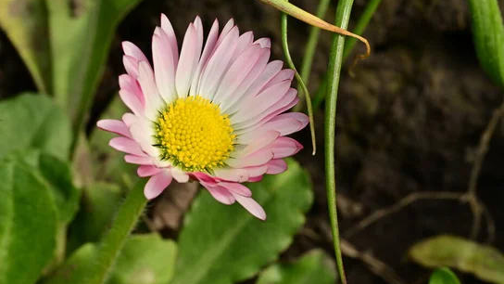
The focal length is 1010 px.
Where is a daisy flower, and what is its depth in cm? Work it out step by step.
Location: (207, 111)
Endpoints: (119, 83), (301, 147)
Apparent span = sqrt((301 - 119)^2 + (147 - 83)^2) = 193 px
Actual span: about 2.1 cm
Distance = focal length * actual span / apparent span = 1010 * 2.1 / 193 = 11.0 cm
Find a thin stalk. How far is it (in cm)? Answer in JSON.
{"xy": [316, 30], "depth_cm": 15.3}
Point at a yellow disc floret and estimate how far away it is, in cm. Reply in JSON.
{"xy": [195, 134], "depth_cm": 11.1}
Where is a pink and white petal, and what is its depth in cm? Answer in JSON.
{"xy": [188, 60], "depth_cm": 11.0}
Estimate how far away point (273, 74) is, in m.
0.109
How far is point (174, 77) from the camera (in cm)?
11.0
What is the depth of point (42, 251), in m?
0.132
